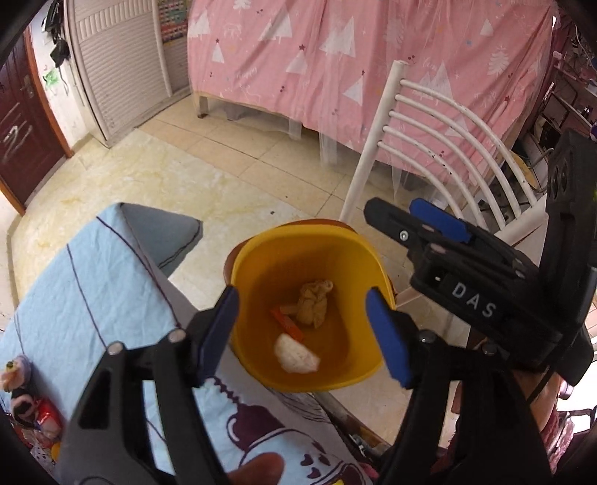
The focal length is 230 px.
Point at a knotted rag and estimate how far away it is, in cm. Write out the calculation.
Location: (313, 304)
Edges: (300, 323), (312, 282)
Apparent size = √((312 − 300)² + (323 − 282)²) = 43 px
True size ≈ 8.6 cm
Depth = focal length × true size / apparent size = 230 × 8.6 / 43 = 46.0 cm
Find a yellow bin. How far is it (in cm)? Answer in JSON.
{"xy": [261, 257], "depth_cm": 33.8}
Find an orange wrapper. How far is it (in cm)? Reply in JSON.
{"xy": [286, 321], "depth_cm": 43.7}
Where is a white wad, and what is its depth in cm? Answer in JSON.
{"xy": [297, 359], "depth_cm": 38.2}
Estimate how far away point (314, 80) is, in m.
0.968
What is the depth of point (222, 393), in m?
0.127
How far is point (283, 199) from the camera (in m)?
1.176
